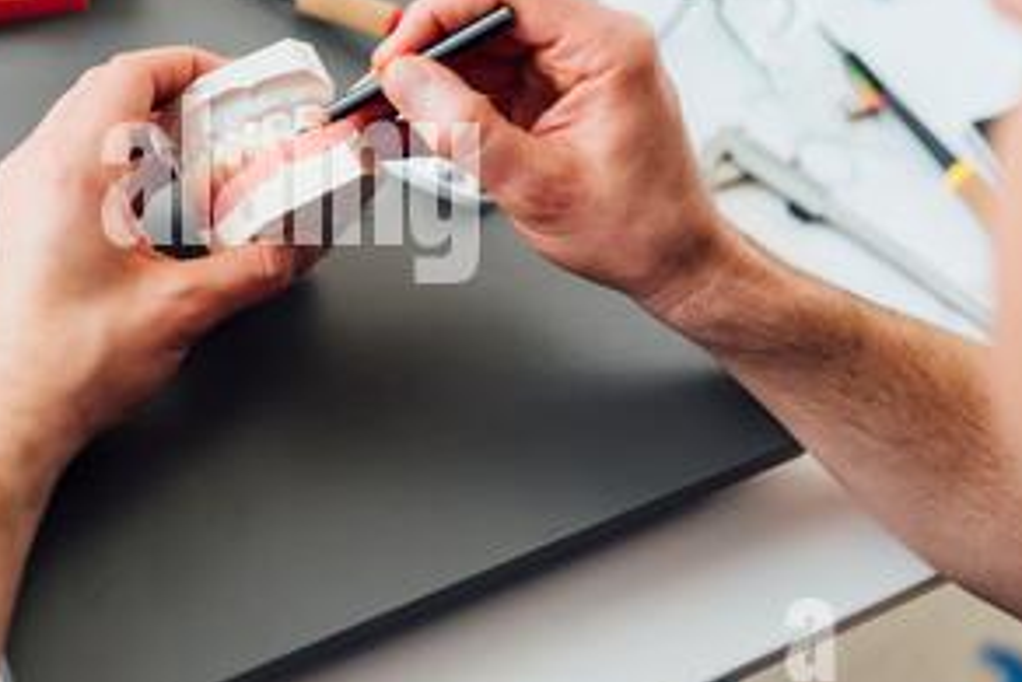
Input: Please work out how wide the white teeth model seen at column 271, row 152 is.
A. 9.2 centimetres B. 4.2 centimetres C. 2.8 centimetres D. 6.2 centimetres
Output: D
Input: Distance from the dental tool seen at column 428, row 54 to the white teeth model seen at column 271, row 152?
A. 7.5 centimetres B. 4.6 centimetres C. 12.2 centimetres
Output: A
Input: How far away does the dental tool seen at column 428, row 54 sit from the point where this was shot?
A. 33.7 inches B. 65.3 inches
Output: A
